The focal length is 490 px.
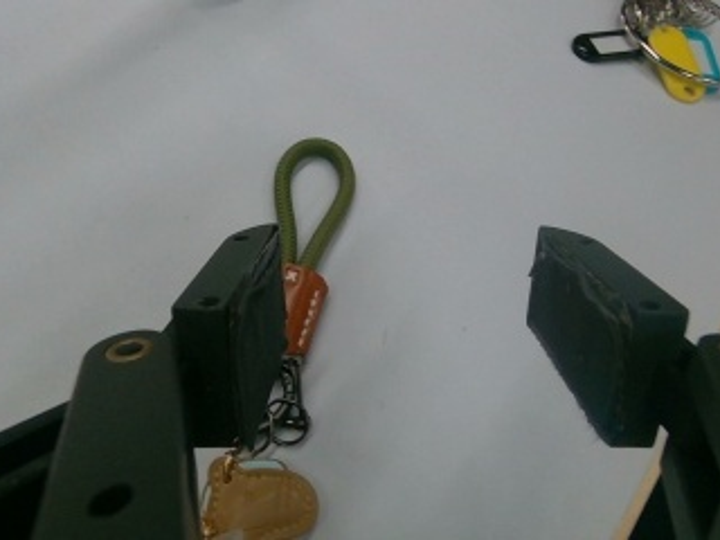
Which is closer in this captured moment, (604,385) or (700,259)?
(604,385)

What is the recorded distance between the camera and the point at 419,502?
157mm

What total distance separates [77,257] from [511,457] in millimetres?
172

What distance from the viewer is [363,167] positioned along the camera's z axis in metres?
0.21

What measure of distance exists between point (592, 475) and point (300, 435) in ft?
0.34

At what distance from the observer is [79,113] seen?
21.3 centimetres

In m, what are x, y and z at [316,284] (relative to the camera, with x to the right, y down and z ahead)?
(-0.015, 0.005, 0.175)

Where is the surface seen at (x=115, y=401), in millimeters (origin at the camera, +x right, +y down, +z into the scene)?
(-32, 17, 65)

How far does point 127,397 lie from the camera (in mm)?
66

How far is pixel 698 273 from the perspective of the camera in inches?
8.17

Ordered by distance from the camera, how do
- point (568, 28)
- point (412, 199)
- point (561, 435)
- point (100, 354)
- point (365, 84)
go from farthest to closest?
1. point (568, 28)
2. point (365, 84)
3. point (412, 199)
4. point (561, 435)
5. point (100, 354)

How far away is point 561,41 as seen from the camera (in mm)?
264

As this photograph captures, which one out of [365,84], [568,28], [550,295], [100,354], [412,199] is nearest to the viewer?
[100,354]

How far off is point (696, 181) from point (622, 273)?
19.1cm

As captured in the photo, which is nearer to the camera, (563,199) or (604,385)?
(604,385)

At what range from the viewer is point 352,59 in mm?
242

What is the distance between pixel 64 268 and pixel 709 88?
32.3 centimetres

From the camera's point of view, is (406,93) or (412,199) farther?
(406,93)

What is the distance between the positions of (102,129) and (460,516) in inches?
8.11

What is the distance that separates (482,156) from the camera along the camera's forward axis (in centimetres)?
22.3

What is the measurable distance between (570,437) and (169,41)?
9.68 inches

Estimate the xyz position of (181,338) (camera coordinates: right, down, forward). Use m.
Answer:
(-0.028, 0.011, 0.079)

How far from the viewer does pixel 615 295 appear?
0.08 metres
